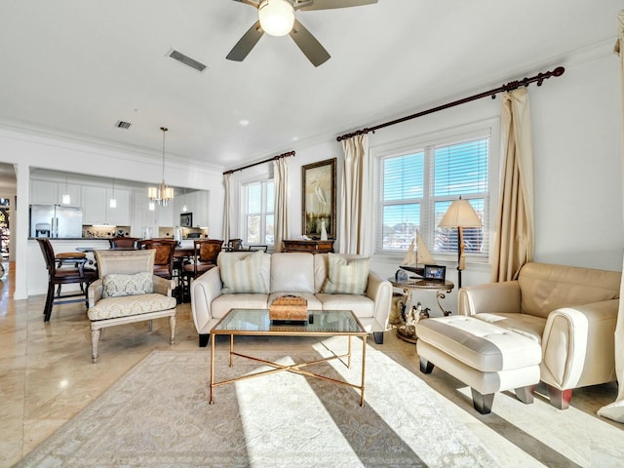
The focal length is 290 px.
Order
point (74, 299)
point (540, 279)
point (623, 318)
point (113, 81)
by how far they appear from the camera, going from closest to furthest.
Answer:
point (623, 318), point (540, 279), point (113, 81), point (74, 299)

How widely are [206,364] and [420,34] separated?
3.29 metres

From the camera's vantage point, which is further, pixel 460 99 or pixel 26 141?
pixel 26 141

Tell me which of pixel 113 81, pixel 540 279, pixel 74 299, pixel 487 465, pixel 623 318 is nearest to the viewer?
pixel 487 465

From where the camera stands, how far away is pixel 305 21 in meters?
2.32

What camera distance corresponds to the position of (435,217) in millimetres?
3717

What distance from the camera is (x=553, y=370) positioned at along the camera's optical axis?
181cm

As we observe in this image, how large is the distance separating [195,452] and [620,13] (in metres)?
3.55

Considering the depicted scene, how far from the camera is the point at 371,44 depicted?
8.48 feet

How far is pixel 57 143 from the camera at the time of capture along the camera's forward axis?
492cm

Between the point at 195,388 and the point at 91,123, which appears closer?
the point at 195,388

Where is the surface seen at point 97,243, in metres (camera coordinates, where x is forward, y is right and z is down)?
(5.50, -4.09, 0.18)

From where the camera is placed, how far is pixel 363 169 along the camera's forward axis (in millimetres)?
4227

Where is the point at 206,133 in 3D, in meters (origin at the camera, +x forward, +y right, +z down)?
(4.91, -1.80, -1.71)

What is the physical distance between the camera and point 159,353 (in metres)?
2.61

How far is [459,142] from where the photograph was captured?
3.49 metres

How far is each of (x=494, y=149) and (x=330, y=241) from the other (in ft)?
7.94

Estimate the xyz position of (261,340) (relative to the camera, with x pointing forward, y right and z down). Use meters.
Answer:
(2.96, -0.51, 1.09)

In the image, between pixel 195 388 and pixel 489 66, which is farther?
pixel 489 66

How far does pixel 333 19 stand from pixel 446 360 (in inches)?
106

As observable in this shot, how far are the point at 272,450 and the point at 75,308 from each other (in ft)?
13.7

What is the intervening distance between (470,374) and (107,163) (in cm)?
646

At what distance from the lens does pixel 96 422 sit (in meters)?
1.63
